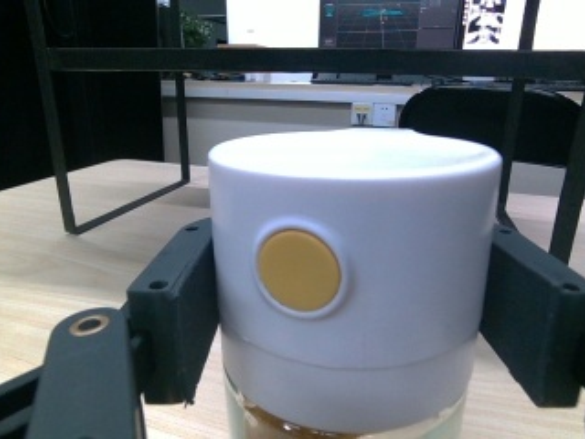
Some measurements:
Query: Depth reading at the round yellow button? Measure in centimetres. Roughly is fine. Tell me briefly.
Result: Roughly 7 cm from the viewpoint.
